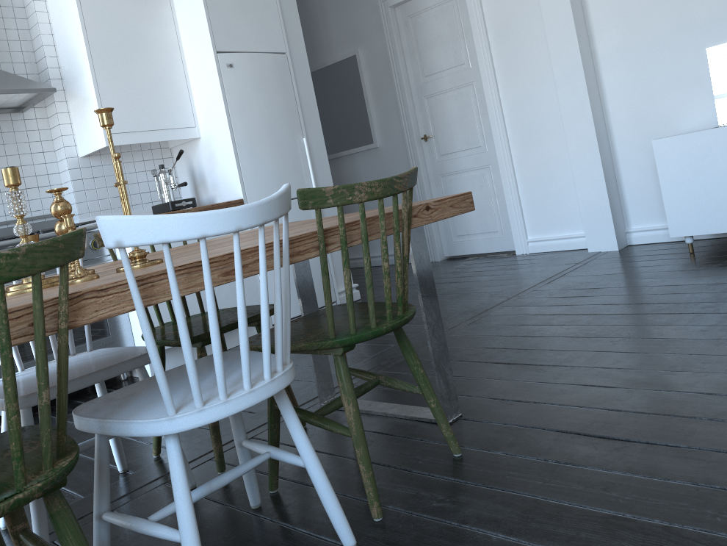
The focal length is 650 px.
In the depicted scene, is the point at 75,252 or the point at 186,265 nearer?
the point at 75,252

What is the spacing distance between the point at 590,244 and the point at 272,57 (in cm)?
263

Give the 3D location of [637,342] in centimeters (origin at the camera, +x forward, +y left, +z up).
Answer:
(255, -106, -26)

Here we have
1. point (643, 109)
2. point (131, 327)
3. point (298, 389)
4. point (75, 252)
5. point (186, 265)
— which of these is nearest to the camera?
point (75, 252)

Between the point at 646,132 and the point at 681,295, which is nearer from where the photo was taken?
the point at 681,295

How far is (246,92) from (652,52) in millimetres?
2760

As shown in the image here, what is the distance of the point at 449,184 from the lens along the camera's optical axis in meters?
5.74

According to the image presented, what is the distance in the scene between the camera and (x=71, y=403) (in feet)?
11.4

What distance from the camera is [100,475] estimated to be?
1.49m

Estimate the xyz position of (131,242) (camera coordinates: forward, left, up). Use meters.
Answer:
(1.17, 0.42, 0.06)

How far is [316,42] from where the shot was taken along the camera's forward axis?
6356mm

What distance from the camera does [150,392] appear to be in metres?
1.50

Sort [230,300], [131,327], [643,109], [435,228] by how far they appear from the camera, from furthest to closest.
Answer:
[435,228]
[643,109]
[230,300]
[131,327]

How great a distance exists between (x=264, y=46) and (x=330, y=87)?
221 centimetres

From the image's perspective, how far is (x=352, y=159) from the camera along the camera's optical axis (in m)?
6.39

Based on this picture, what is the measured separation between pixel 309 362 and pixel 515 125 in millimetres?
2862

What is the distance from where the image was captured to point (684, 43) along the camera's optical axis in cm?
413

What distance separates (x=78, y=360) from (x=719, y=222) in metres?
3.47

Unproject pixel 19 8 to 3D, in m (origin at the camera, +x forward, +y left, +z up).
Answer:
(3.88, 2.15, 1.64)

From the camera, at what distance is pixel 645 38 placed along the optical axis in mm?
4281

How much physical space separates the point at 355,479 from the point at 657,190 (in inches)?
139

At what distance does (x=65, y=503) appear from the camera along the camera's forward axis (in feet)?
3.86
